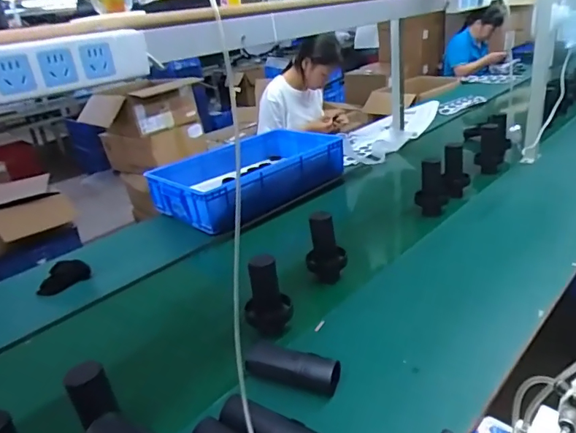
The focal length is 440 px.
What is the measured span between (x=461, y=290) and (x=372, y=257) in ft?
3.125

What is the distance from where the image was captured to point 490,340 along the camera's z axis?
80.3 cm

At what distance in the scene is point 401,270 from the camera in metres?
1.001

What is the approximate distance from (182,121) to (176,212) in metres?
1.287

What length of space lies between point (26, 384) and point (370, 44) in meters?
1.636

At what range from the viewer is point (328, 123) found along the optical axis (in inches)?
80.28

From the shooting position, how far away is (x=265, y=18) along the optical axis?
66.2 centimetres

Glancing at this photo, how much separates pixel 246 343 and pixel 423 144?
5.200ft

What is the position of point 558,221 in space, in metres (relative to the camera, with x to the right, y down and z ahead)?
(0.739, 0.015, 1.211)

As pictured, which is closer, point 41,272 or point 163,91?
point 41,272

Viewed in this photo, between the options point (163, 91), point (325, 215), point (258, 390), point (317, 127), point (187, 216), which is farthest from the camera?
point (163, 91)

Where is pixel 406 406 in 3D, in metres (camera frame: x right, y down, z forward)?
(0.202, 0.323, 0.755)

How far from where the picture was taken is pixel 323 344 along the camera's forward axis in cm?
85.7

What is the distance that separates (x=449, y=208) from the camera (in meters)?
1.339

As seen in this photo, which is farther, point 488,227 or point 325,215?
point 488,227

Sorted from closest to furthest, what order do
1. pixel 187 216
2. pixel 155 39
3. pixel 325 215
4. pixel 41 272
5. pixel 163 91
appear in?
pixel 155 39 < pixel 325 215 < pixel 41 272 < pixel 187 216 < pixel 163 91

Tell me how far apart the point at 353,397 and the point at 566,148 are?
1.483 meters

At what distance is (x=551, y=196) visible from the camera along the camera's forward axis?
4.354 feet

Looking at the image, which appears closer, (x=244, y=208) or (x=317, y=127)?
(x=244, y=208)

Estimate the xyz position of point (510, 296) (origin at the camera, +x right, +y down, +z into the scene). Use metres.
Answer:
(0.467, 0.168, 0.929)

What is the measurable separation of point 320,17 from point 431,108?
965 mm

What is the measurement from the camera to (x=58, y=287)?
1.229m

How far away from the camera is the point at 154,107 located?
7.983ft
